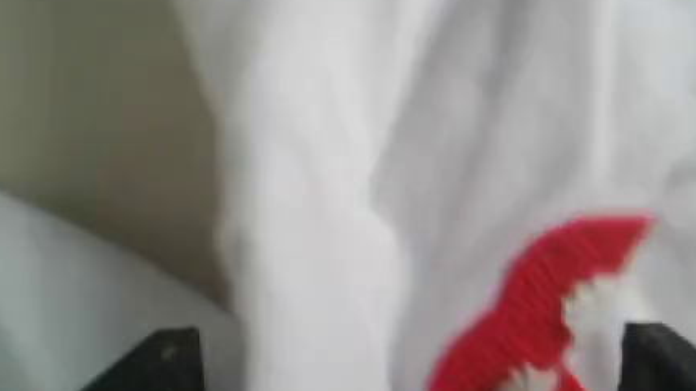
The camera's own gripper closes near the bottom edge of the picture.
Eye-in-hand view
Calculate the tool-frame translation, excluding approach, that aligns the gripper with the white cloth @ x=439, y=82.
0.7 cm to the right, 2.6 cm up
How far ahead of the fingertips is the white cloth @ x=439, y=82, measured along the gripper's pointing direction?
around 8.1 cm
